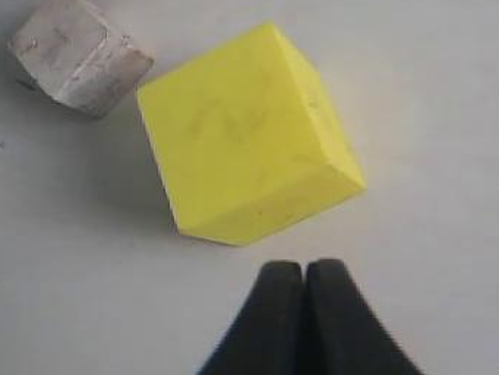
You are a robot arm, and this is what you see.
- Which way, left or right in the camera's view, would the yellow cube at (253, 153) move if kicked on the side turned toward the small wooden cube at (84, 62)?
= right
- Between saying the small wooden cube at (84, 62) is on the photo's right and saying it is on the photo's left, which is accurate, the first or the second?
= the second
